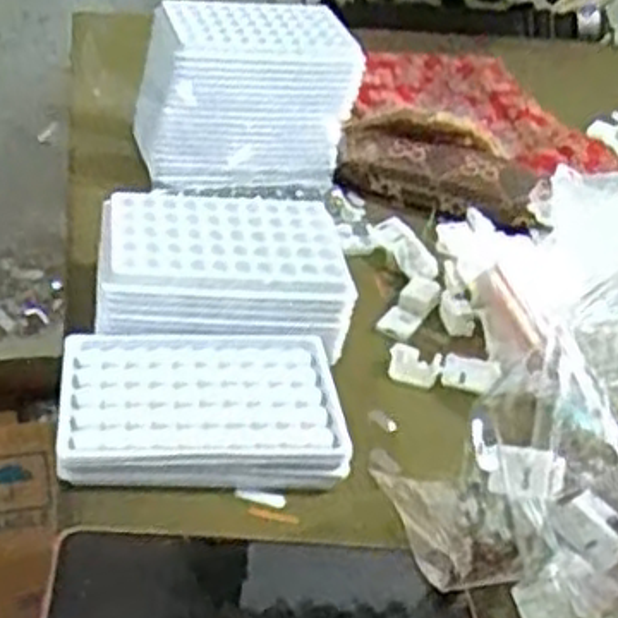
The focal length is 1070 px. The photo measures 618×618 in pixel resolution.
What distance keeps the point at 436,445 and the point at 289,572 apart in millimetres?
118

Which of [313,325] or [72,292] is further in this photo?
[72,292]

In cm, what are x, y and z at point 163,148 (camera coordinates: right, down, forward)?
(-9.5, -10.5, 69.1)

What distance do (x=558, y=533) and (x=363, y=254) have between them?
0.28 metres

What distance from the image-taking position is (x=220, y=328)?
21.23 inches

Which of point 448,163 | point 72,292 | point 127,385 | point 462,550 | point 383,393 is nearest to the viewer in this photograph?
point 462,550

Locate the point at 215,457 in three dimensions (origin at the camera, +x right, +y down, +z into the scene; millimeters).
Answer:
(-42, 66, 474)

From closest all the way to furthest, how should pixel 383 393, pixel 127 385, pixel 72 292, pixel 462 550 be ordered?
pixel 462 550
pixel 127 385
pixel 383 393
pixel 72 292

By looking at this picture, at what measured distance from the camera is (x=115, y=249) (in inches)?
21.20

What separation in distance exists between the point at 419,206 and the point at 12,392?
728 millimetres

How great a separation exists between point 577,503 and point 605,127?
0.51 meters

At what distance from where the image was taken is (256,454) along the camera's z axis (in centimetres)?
47.8

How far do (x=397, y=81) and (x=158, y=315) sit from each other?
1.471 ft

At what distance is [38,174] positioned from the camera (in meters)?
1.77

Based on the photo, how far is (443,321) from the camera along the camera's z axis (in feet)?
2.02

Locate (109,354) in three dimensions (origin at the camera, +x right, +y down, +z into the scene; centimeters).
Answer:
(-9.9, 2.2, 52.2)

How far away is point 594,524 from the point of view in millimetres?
417

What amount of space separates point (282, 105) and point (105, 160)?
13.0cm

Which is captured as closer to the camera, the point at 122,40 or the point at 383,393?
the point at 383,393

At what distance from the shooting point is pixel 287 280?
54.6 centimetres

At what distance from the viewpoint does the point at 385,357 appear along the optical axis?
57.8cm

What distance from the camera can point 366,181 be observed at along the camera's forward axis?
2.399 ft

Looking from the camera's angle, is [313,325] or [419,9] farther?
[419,9]
